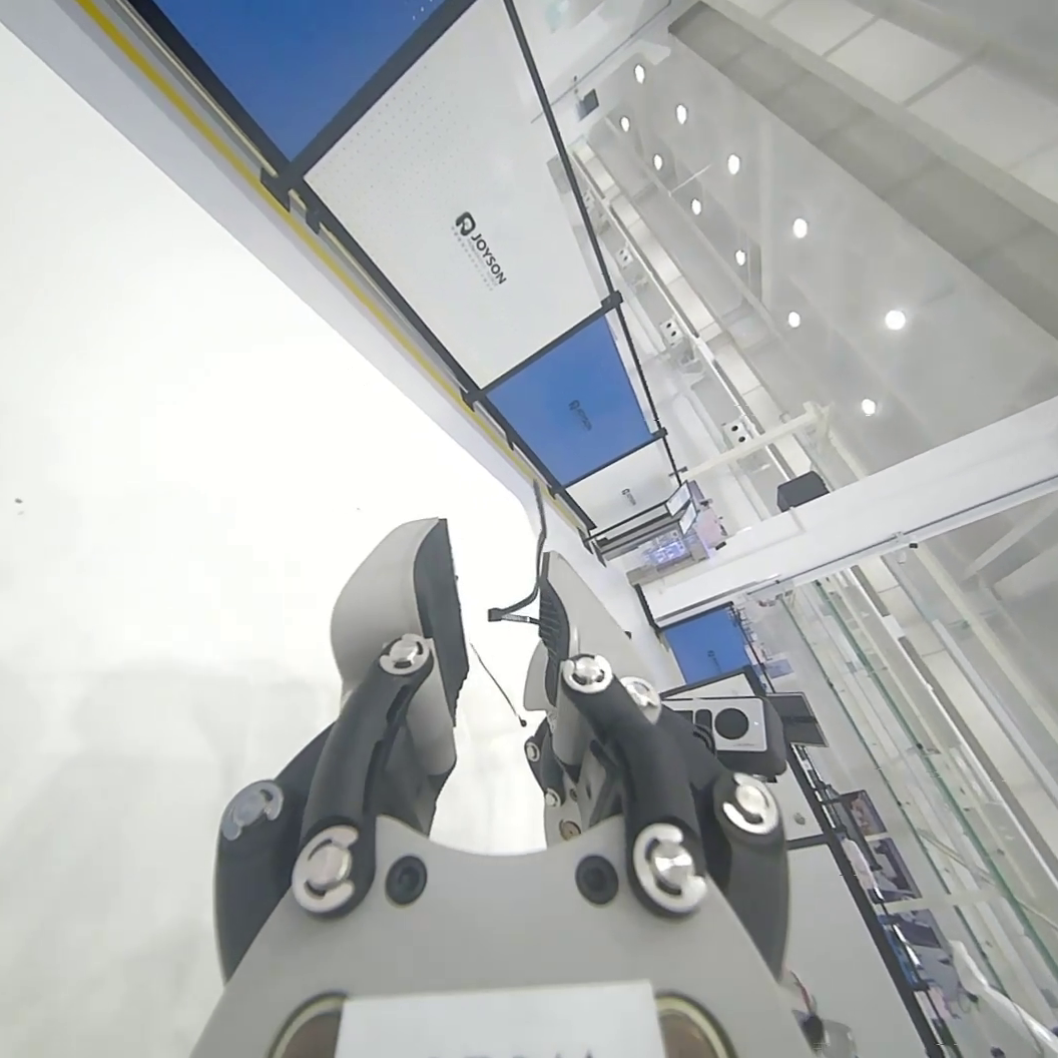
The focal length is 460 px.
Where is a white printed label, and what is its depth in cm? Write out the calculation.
Position in the image: (591, 1019)
Edges: (342, 1019), (656, 1019)
Span in the image = 656 - 342 = 314 px
Real span ~ 3.3 cm
Depth = focal length * real span / span in the image = 460 * 3.3 / 314 = 4.8 cm
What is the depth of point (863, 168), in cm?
289.1
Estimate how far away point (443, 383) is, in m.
2.547
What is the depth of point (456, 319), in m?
2.233
